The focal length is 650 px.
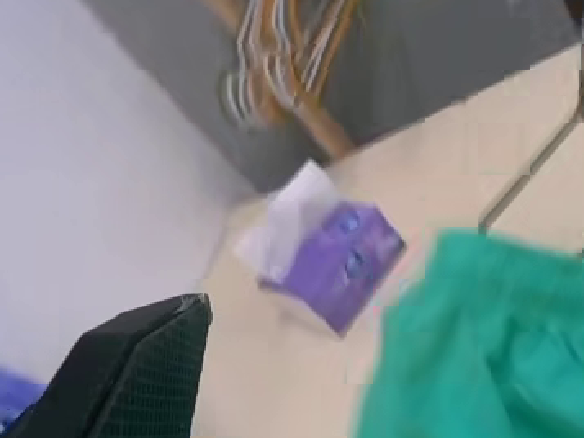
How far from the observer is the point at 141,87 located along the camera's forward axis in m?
0.935

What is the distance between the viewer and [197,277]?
863mm

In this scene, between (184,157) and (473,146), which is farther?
(184,157)

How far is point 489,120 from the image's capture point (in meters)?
0.707

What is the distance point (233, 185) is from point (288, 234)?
0.382m

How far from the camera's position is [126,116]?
0.891 m

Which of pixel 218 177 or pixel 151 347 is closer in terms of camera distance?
pixel 151 347

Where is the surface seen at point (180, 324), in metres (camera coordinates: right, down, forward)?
(-0.015, 0.015, 0.093)

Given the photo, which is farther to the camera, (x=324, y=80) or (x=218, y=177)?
(x=218, y=177)

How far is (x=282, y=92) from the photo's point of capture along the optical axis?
70.8 cm

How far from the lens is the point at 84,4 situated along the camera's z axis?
3.015 feet

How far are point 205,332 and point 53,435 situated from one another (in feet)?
0.135

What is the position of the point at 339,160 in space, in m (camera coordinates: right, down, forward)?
(0.068, -0.082, 0.919)

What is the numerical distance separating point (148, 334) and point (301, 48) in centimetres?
69.7

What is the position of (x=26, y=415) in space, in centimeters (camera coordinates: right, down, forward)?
(-2.8, 2.1, 7.0)

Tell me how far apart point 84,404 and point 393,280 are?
0.567 m

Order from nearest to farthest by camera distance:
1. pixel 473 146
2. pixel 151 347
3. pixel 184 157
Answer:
pixel 151 347
pixel 473 146
pixel 184 157

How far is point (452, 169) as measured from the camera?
69.0 cm

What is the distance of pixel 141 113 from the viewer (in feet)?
2.998

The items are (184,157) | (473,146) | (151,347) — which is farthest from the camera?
(184,157)

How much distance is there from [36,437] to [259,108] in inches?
26.91

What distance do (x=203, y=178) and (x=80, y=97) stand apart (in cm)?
19.4

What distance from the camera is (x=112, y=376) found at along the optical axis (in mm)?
74
